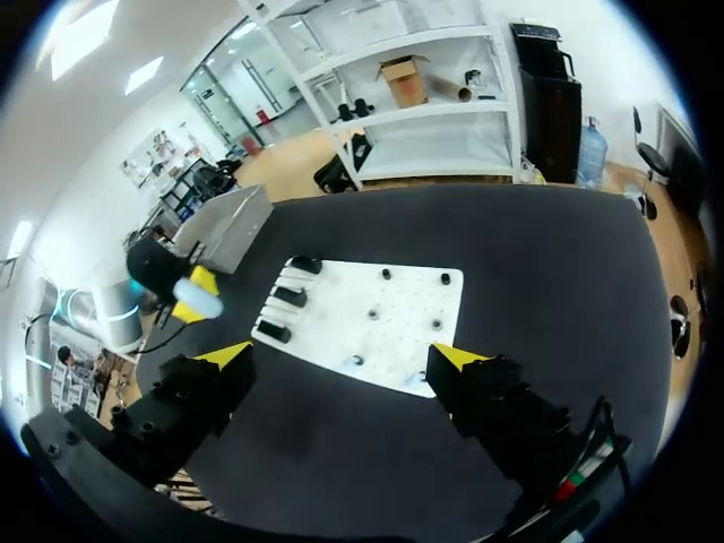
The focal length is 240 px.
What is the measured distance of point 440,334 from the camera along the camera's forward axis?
248 millimetres

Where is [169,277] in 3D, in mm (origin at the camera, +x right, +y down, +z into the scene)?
(-242, 19, 258)

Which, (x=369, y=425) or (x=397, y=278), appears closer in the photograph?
(x=369, y=425)

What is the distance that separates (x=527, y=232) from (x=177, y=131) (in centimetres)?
480.0

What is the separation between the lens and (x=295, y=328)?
336 mm

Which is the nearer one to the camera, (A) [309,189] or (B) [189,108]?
(A) [309,189]

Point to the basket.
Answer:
(225,225)

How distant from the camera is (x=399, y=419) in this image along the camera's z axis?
214 millimetres

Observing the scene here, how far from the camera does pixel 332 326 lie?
12.38 inches

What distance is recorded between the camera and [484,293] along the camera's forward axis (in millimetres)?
253

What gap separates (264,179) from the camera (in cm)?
288.3

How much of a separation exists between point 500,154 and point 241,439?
5.752 feet

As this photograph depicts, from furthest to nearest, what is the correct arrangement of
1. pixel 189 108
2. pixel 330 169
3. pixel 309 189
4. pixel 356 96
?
pixel 189 108
pixel 309 189
pixel 330 169
pixel 356 96

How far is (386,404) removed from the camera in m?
0.230

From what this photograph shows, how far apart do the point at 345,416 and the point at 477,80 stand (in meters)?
1.617

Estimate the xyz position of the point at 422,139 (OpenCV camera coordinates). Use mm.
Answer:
(572, -958, 1606)

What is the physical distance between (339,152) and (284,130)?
2.837 m

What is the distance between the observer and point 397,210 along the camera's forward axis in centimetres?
39.7

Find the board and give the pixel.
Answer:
[372, 317]
